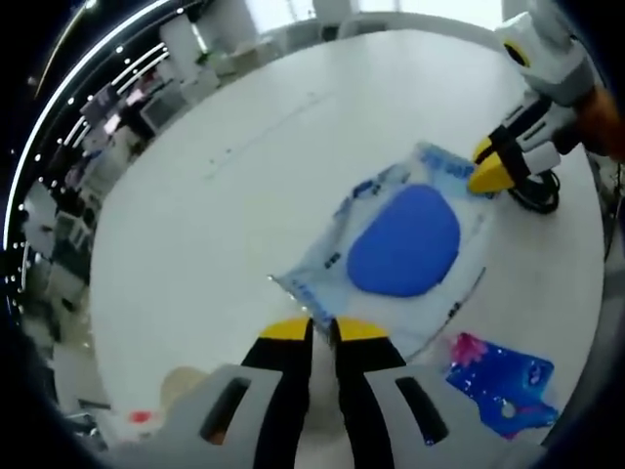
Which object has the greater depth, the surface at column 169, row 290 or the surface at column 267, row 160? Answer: the surface at column 267, row 160
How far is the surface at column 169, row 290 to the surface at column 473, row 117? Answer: 0.492 m
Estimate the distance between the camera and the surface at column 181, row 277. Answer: 0.195 m
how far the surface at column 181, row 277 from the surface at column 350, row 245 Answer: 0.191 m
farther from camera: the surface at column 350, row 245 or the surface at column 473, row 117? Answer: the surface at column 473, row 117
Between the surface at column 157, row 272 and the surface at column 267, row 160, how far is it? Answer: 0.213 m
